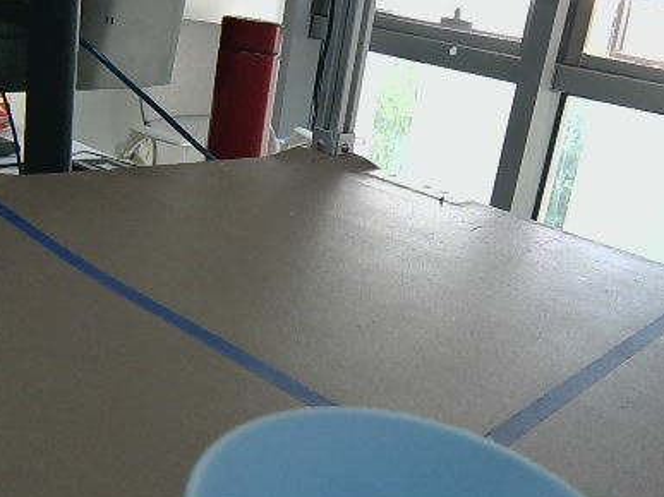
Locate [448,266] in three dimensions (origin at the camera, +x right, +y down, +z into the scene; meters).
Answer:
(0.080, 0.012, 0.542)

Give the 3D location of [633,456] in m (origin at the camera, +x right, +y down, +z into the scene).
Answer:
(0.129, 0.089, 0.339)

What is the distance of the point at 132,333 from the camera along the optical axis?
374 mm

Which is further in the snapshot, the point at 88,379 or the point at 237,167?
the point at 237,167

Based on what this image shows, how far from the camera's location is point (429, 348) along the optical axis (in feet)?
1.345

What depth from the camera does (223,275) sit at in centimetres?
46.2

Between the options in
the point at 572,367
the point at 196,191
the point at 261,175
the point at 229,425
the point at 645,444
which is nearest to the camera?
the point at 229,425

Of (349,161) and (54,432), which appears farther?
(349,161)

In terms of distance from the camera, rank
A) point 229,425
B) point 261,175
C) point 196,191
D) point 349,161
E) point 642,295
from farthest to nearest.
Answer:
1. point 349,161
2. point 261,175
3. point 196,191
4. point 642,295
5. point 229,425

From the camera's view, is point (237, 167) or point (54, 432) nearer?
point (54, 432)

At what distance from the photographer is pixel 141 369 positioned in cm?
34.3

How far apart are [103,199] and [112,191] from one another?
2.2cm

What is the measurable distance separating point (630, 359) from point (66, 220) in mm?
351

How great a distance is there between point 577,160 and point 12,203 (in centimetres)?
189.6

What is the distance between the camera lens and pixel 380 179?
754 millimetres

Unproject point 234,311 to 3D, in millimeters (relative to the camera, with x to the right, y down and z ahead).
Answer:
(-51, 32, 415)

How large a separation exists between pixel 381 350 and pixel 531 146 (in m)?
1.871

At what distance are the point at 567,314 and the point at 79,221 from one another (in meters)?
0.313

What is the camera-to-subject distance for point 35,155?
2.134 feet

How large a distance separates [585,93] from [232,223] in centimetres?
177.0

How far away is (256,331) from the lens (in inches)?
15.62

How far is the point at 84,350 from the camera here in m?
0.350

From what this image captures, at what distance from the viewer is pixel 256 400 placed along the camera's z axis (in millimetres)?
334
